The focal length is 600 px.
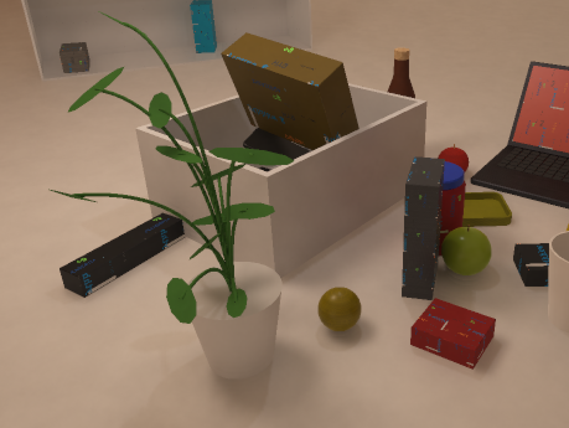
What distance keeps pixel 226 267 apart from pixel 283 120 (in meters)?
0.39

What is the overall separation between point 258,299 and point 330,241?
0.979 feet

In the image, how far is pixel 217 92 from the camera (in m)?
1.72

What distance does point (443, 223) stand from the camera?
0.88 meters

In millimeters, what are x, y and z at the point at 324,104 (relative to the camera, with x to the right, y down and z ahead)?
(60, -164, 898)

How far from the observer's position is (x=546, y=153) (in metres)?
1.21

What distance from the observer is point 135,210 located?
1120 millimetres

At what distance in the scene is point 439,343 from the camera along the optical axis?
2.348 feet

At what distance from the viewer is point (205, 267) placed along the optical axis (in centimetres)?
94.0

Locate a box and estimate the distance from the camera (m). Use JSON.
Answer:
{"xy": [453, 333], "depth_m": 0.716}

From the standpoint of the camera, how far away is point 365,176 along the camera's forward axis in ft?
3.22

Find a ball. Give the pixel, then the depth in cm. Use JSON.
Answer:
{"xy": [339, 309], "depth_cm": 75.1}

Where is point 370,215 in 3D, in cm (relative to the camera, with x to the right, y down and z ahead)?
(14.8, 0.2, 102.8)

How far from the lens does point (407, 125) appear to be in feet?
3.38

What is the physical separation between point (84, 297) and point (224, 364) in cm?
28.5
